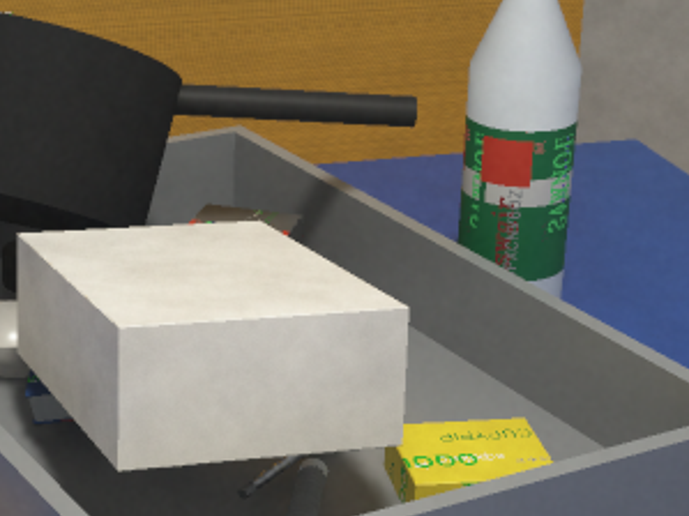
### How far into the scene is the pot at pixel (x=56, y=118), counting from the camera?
About 120.6 centimeters

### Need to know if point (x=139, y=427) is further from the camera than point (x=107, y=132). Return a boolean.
False

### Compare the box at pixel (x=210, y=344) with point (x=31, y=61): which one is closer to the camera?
The box at pixel (x=210, y=344)

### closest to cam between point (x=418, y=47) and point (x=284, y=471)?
Point (x=284, y=471)

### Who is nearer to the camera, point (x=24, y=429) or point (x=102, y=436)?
Point (x=102, y=436)

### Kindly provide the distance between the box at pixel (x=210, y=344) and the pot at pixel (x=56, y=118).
About 30.7 centimeters

